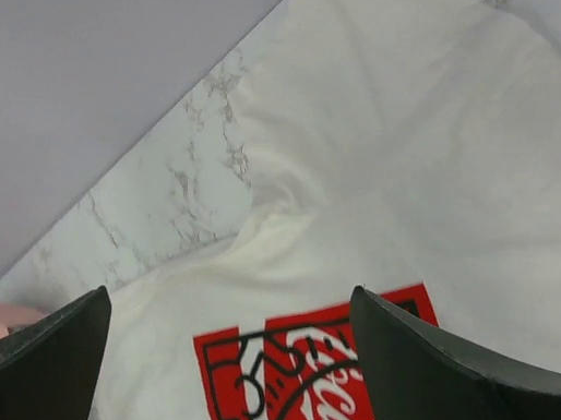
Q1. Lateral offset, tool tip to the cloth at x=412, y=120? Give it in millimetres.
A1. right by 137 mm

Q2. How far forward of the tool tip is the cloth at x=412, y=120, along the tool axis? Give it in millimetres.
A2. about 193 mm

